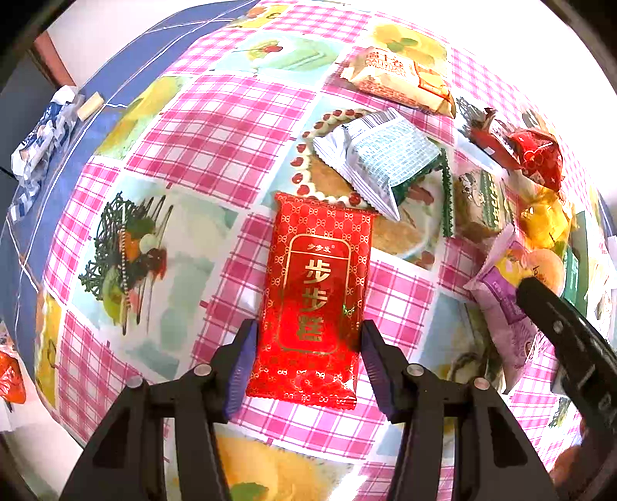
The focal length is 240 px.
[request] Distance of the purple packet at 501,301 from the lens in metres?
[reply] 0.100
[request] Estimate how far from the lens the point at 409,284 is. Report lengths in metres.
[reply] 0.133
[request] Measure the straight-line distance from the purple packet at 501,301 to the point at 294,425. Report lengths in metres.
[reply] 0.139
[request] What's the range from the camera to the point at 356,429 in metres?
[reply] 0.115
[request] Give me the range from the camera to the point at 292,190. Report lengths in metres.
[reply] 0.141
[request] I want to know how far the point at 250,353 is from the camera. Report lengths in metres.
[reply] 0.103
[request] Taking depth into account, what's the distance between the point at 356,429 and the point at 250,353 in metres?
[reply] 0.081
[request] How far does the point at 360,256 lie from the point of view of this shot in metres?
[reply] 0.123
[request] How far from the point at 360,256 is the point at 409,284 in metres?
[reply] 0.038
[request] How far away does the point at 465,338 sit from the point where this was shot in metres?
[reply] 0.128
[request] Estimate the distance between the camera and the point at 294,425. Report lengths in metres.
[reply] 0.114
